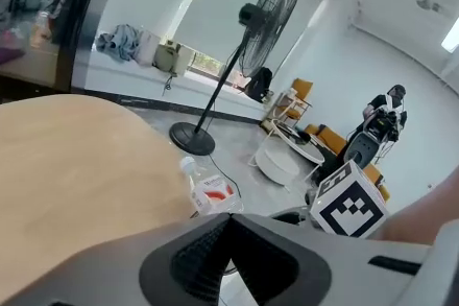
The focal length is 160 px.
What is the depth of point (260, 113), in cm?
250.3
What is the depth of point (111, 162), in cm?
27.1
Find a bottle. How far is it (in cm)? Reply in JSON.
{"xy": [211, 194], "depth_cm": 24.0}
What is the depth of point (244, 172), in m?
1.321
